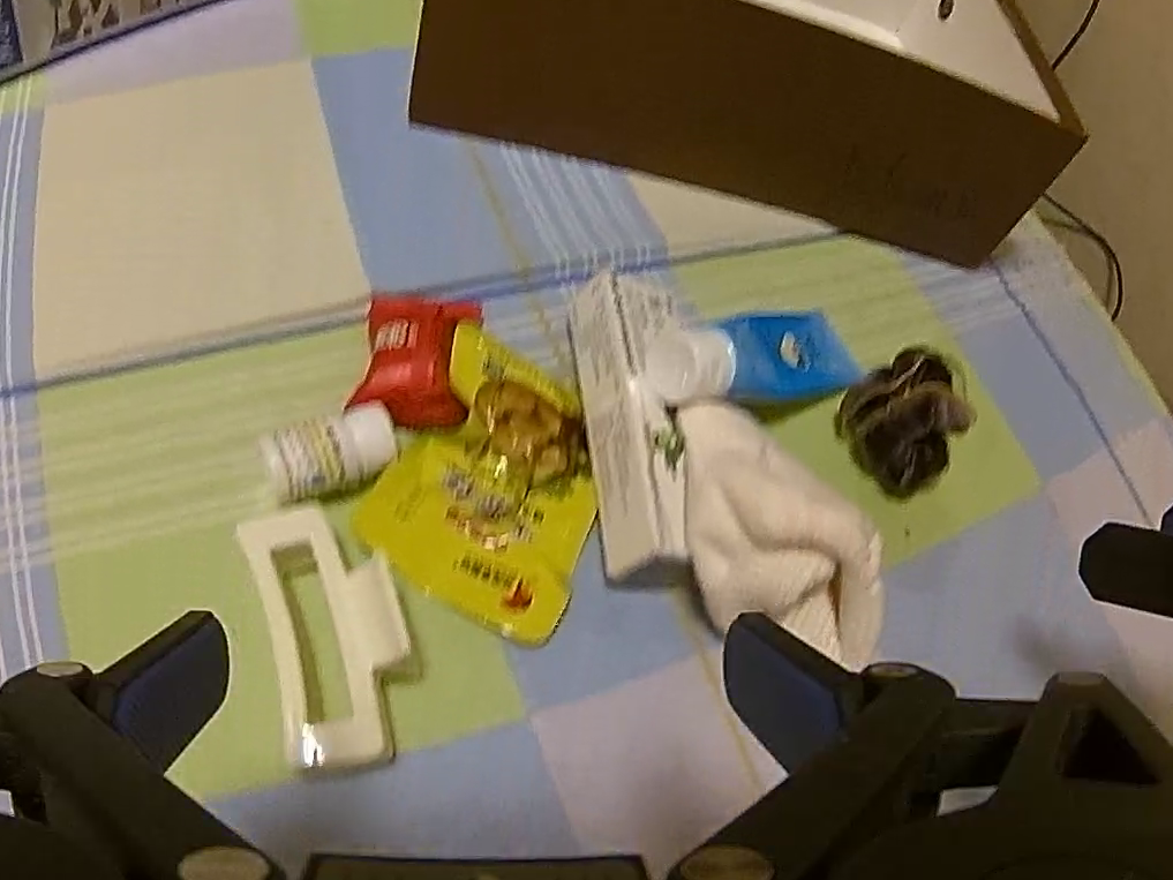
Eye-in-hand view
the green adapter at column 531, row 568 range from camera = Not in frame.
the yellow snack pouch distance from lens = 0.313 m.
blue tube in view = Yes.
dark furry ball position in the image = column 901, row 415
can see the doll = No.
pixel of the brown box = column 729, row 28
